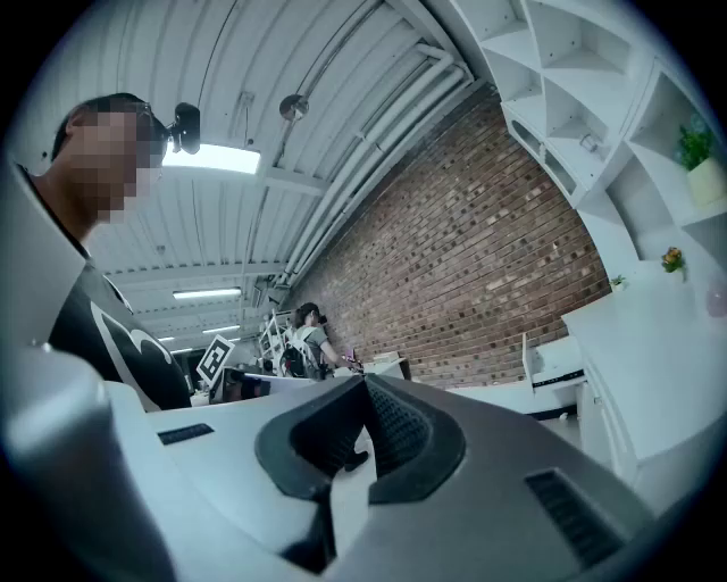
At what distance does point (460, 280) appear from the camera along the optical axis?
1232 mm

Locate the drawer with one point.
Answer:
(557, 365)

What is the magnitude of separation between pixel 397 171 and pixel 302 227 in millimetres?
1659

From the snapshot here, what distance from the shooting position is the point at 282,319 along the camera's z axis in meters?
2.790

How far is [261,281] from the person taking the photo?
3526 mm

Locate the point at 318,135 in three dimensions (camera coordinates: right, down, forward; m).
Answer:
(-0.444, -1.529, 1.323)

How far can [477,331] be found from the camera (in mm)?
1154

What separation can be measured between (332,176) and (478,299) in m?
2.050

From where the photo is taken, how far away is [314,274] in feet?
9.716

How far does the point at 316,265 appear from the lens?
113.30 inches

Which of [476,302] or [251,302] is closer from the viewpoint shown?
[476,302]

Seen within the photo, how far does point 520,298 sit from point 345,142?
211.9 centimetres

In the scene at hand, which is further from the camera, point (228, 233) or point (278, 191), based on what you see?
point (228, 233)

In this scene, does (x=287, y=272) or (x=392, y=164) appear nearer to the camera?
(x=392, y=164)

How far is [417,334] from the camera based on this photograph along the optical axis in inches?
61.29

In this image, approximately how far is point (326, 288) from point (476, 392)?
233.1 cm

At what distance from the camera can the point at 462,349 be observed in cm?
124.1

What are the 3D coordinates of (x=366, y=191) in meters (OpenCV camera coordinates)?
(0.030, -1.143, 1.814)
